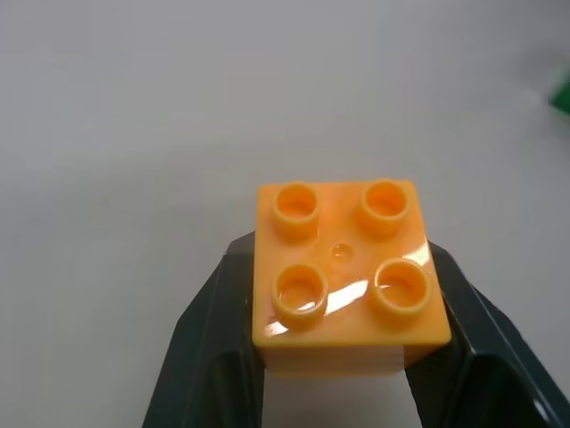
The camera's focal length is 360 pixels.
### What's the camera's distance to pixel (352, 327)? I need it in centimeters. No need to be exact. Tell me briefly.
The camera is 6 cm from pixel (352, 327).

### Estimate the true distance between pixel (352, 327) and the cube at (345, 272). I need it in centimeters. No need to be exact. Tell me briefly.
The distance is about 1 cm.

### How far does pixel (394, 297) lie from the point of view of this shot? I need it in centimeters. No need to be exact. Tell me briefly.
Estimated at 6 cm.

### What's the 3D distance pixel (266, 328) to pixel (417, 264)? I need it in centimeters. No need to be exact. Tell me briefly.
Best guess: 3 cm.

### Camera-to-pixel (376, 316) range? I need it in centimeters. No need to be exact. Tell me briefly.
Roughly 6 cm.

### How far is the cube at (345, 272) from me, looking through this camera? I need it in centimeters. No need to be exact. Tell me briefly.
It's about 7 cm away.

